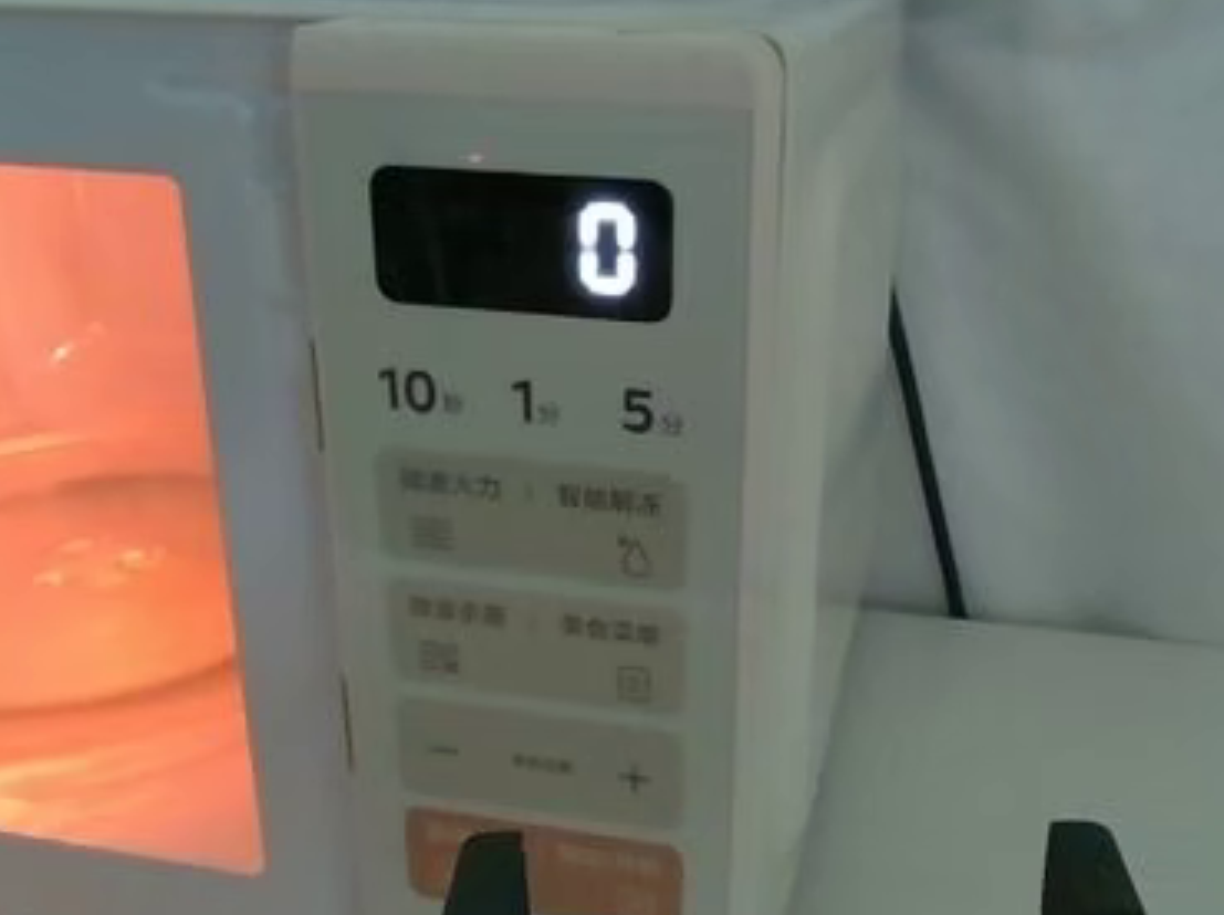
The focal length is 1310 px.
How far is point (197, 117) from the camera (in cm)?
22.1
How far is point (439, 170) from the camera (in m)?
0.22
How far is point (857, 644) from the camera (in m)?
0.52
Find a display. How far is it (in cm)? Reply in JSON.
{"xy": [492, 243], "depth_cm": 21.8}
